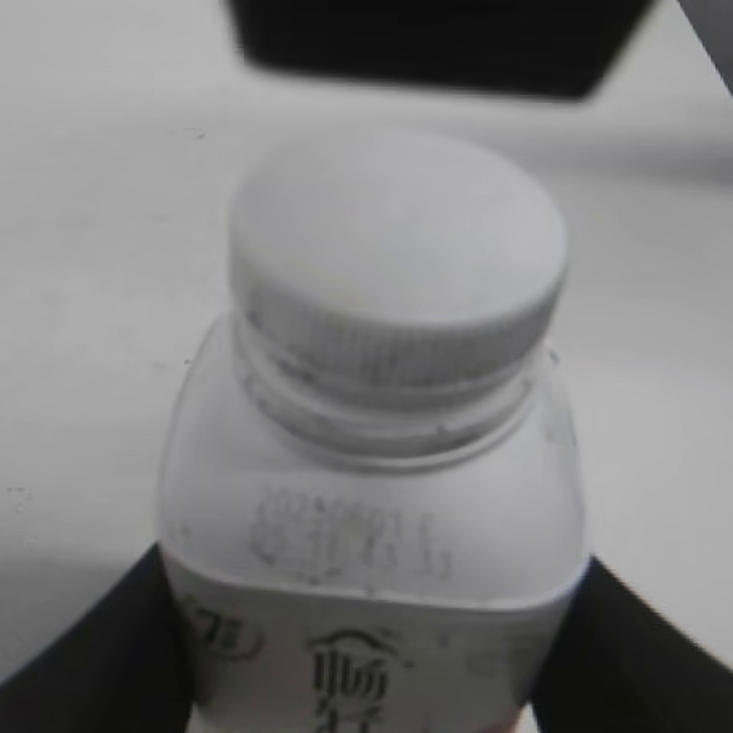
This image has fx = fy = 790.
The distance from the gripper fingertips to the bottle located at (372, 530) is what?
(A) 0.5cm (B) 1.9cm (C) 1.0cm (D) 3.7cm
D
